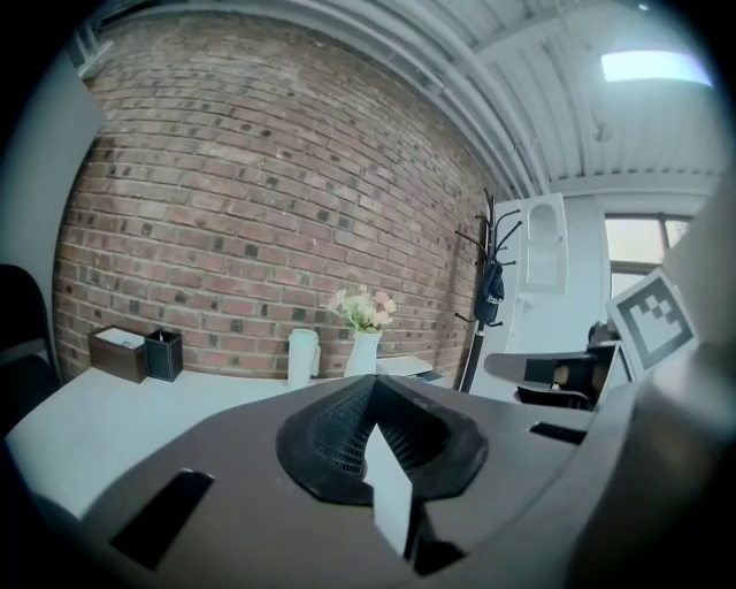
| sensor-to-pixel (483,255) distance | 46.9 inches |
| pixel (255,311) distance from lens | 19.1 inches |
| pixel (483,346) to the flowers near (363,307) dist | 41.0 inches |
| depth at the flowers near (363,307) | 17.2 inches |
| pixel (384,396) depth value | 3.7 inches |
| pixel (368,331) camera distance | 17.9 inches |
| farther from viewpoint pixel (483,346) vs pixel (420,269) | Pixel (483,346) |
